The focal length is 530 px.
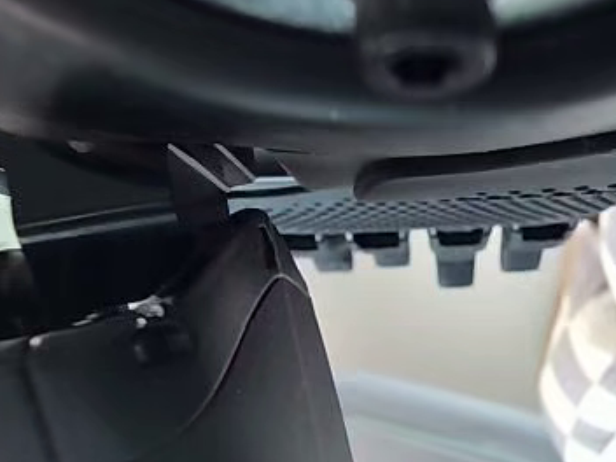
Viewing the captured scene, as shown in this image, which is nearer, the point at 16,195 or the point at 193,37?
the point at 193,37

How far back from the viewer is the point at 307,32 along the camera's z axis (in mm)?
53

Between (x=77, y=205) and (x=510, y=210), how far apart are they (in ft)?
0.213

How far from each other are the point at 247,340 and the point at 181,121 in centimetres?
2.8

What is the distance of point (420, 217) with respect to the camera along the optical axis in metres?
0.094

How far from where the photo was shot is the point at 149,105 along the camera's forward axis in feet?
0.186

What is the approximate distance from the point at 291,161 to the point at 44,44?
0.030 meters

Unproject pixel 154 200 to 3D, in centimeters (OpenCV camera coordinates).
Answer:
(-1.7, -0.3, 6.5)

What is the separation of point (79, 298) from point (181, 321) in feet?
0.055

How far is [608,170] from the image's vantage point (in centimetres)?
7.0

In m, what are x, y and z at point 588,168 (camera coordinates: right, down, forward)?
(0.038, -0.008, 0.069)

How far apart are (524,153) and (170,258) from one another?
46mm

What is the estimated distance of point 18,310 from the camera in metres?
0.071

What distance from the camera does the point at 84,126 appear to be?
6.1cm

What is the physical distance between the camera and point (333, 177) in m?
0.078

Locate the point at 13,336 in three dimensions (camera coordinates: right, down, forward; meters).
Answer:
(-0.034, 0.013, 0.065)

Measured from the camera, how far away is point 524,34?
0.175 feet

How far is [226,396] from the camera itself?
0.062 metres
